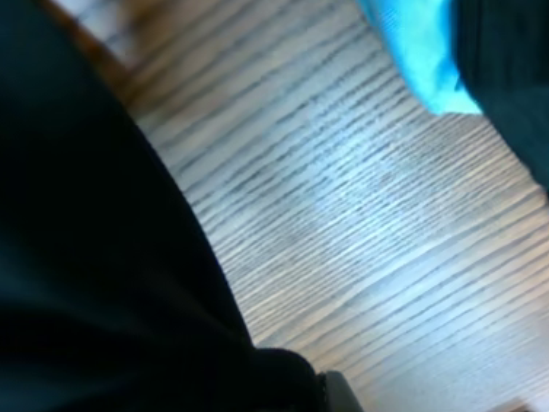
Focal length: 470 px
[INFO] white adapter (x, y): No white adapter in view.
[INFO] pixel of the light blue garment: 407,21
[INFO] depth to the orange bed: Orange bed not found.
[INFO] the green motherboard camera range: Not in this picture.
